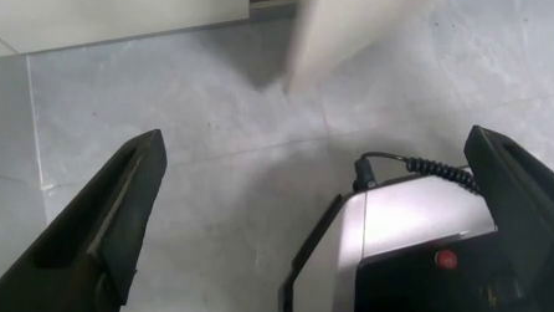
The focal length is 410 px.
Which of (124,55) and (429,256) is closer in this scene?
(429,256)

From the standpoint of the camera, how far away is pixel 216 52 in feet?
2.826

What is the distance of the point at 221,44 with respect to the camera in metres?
0.865

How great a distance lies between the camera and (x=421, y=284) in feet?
1.829

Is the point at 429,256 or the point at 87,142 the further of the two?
the point at 87,142

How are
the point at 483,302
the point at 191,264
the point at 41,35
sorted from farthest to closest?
the point at 191,264 > the point at 41,35 > the point at 483,302

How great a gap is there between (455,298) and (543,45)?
68.6cm

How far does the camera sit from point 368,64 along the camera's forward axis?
0.879 meters

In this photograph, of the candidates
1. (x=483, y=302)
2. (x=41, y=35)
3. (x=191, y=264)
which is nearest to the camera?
(x=483, y=302)

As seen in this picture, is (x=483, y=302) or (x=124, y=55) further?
(x=124, y=55)

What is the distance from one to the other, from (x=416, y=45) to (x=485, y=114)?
0.703ft

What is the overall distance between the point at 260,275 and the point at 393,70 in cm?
51.7

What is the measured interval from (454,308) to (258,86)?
21.67 inches

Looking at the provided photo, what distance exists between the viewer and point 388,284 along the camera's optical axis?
56.0 centimetres

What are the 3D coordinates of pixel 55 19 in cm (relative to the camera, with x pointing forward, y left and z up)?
(62.2, 33.9, 20.8)

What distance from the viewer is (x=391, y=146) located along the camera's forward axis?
84.9 cm

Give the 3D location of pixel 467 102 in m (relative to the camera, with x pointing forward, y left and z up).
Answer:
(0.876, -0.417, 0.117)

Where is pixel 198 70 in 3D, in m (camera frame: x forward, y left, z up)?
(0.853, 0.167, 0.180)

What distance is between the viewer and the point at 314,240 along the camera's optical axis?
1.895ft

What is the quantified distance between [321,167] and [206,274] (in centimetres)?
30.9

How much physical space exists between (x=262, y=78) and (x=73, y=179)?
0.428 meters

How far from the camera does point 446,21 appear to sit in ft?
2.974

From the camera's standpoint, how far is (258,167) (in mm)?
825
